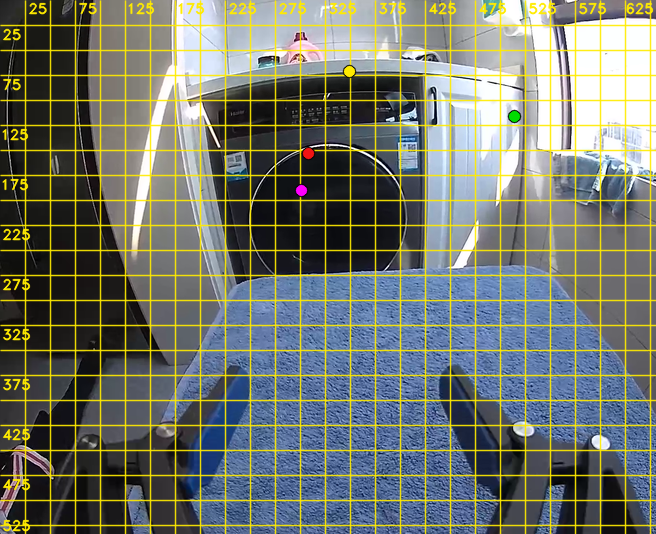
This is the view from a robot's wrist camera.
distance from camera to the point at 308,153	31.2 inches
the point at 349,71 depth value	28.9 inches
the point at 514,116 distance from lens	31.7 inches
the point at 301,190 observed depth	33.0 inches
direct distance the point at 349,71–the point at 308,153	11.2 inches
